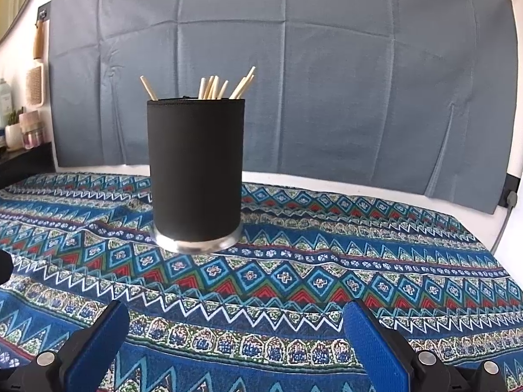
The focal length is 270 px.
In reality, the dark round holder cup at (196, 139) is 101 mm wide.
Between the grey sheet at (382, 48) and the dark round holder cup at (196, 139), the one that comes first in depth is the dark round holder cup.
